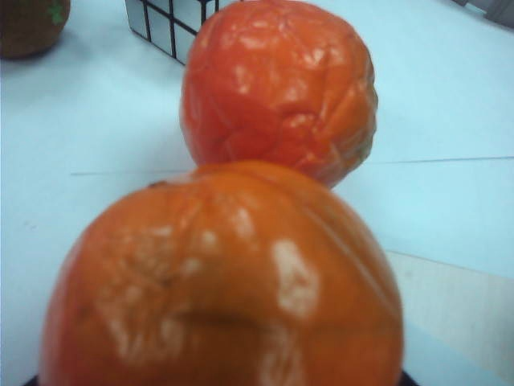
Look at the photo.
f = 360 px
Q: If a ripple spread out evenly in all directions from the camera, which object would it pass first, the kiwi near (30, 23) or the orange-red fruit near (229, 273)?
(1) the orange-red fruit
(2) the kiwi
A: (1)
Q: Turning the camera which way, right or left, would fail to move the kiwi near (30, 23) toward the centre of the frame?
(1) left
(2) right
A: (2)
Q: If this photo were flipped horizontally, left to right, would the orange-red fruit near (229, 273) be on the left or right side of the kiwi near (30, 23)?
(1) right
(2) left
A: (2)
